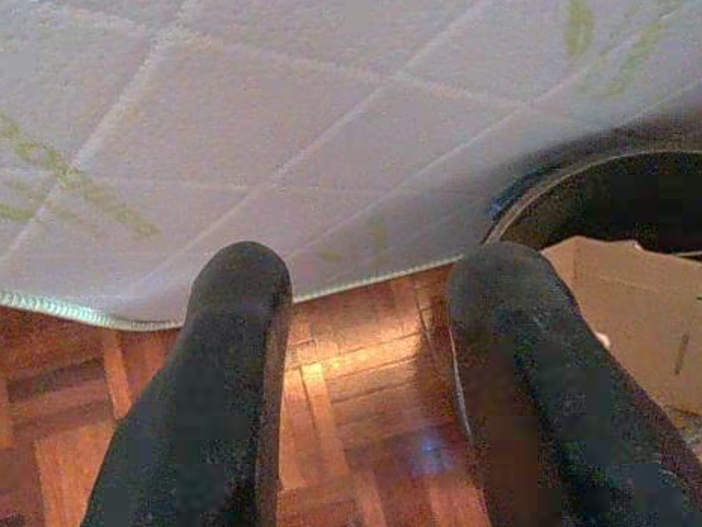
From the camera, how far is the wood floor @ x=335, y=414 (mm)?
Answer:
688 millimeters
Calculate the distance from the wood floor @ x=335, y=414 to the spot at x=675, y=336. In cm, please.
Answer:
35.8 centimeters
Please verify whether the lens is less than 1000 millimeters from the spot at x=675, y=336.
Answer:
yes
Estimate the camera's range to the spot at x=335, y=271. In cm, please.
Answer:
61.4 centimeters
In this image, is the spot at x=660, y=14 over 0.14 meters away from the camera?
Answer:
yes
